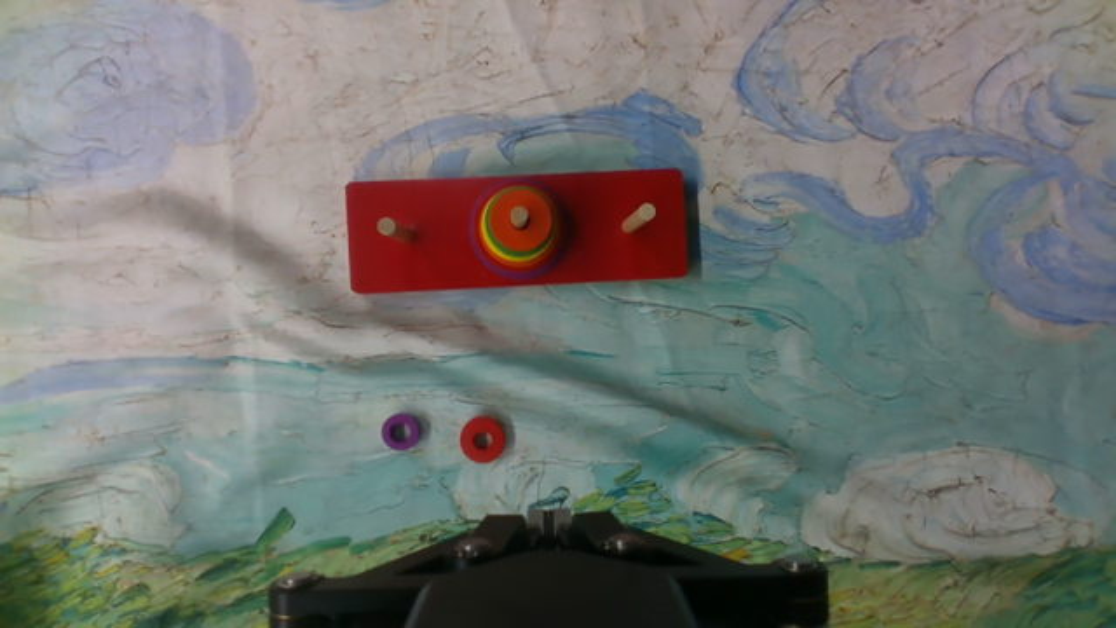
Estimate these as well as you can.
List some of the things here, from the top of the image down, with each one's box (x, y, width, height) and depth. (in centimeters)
red wooden peg board: [347, 169, 342, 124], 40.9 cm
colorful stacked rings: [474, 183, 89, 96], 37.2 cm
red ring: [460, 417, 46, 47], 42.0 cm

